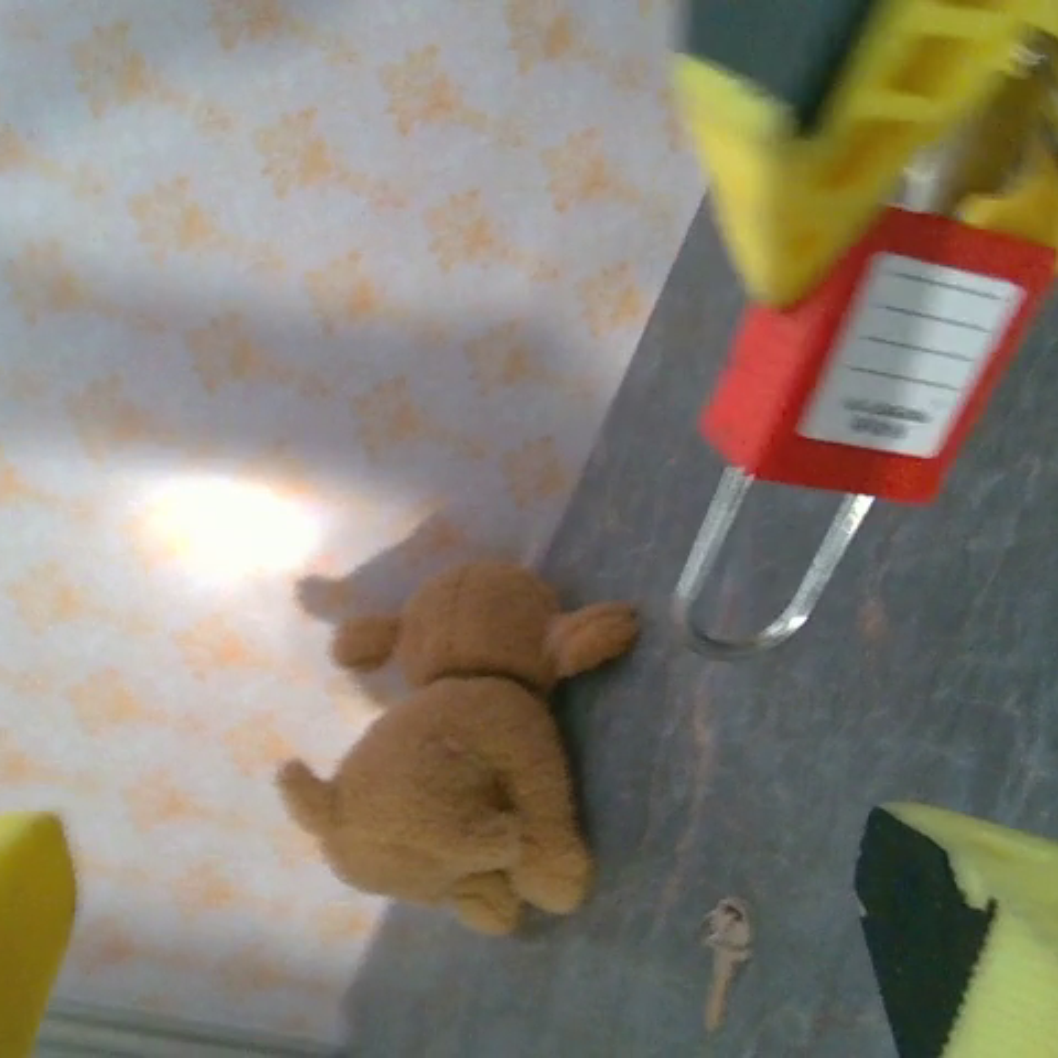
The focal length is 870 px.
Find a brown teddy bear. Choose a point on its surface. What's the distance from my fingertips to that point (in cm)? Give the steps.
Where the fingertips would meet: at (463, 852), depth ~ 9.4 cm
Brown teddy bear: at (450, 805), depth ~ 46.2 cm
Forward = object depth - fingertip depth = 46.2 - 9.4 = 36.8 cm
Right of the fingertips ~ -0.2 cm
Down from the fingertips ~ 11.2 cm
Distance = sqrt(forward**2 + right**2 + down**2) = sqrt(36.8**2 + (-0.2)**2 + 11.2**2) = 38.5 cm
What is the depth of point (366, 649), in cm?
61.6
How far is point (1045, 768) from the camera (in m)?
0.270
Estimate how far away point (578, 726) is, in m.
0.554
